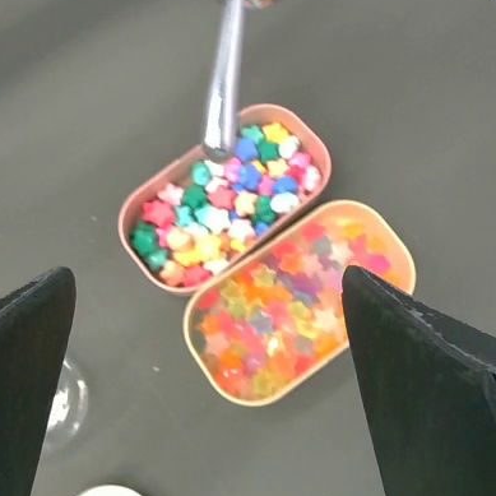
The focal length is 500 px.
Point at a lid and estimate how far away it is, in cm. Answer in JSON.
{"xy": [264, 327], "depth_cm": 40.9}
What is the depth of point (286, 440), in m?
0.403
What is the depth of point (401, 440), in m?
0.101
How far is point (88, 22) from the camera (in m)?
0.538
